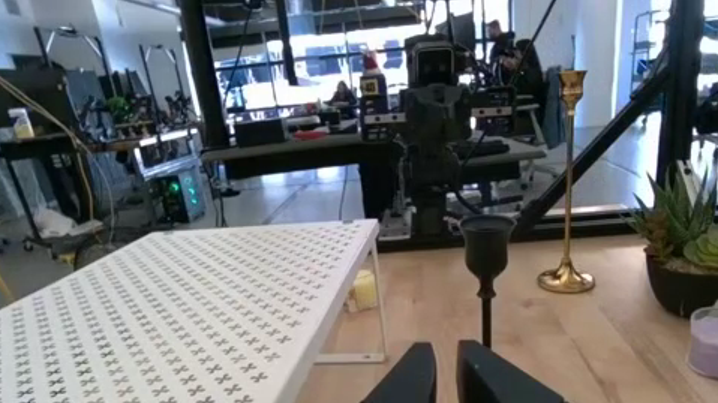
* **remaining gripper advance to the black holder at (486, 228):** 16 cm
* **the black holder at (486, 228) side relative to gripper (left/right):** Right
